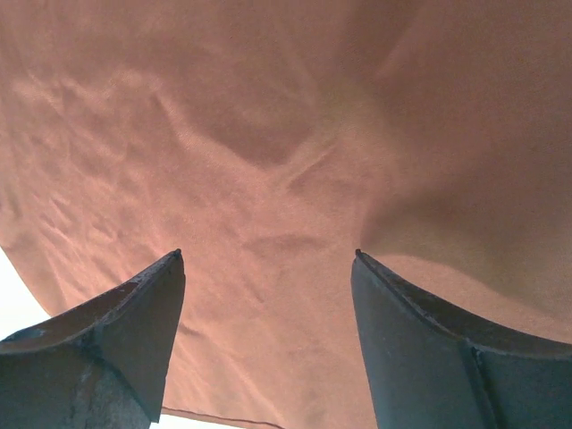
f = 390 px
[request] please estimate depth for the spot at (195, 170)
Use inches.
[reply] I'd say 7.3 inches.
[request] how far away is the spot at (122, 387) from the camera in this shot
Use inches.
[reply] Maybe 3.4 inches.
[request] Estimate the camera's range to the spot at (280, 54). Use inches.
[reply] About 5.4 inches.
